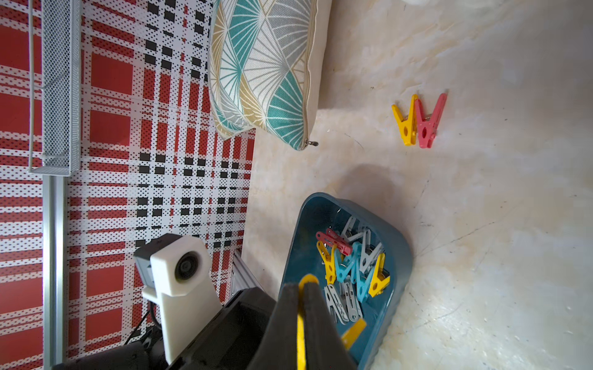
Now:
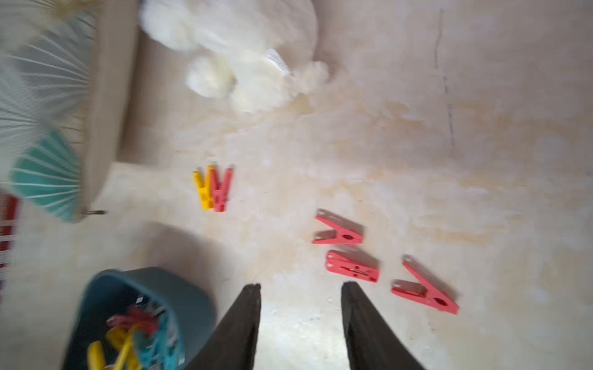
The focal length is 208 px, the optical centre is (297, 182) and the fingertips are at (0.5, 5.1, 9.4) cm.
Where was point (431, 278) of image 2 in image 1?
out of view
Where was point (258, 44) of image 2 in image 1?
out of view
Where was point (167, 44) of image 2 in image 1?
out of view
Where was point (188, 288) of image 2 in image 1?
[385, 223]
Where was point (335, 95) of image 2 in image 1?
out of view
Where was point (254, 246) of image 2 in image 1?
[477, 191]
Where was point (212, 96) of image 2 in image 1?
[428, 3]
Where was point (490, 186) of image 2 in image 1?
out of view
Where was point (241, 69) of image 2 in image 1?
out of view
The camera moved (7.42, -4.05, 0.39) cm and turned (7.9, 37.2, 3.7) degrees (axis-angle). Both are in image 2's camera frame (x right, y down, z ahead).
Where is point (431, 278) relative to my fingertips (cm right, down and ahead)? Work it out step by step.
Same point in image 1: out of view, so can't triangulate
Depth ~ 20.4 cm
Right of the camera ~ 13.2 cm
Down from the camera ~ 8.8 cm
Offset = (right, down, depth) - fingertips = (13.2, 8.8, 20.4) - (0.5, 5.1, 9.4) = (12.7, 3.7, 11.0) cm
Between the fingers? no
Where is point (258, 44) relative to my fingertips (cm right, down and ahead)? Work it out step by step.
Same point in image 1: out of view, so can't triangulate
Depth ~ 18.0 cm
Right of the camera ~ -3.4 cm
Down from the camera ~ -11.1 cm
Offset = (right, down, depth) - fingertips = (-3.4, -11.1, 18.0) - (0.5, 5.1, 9.4) = (-3.9, -16.2, 8.6) cm
Between the fingers? no
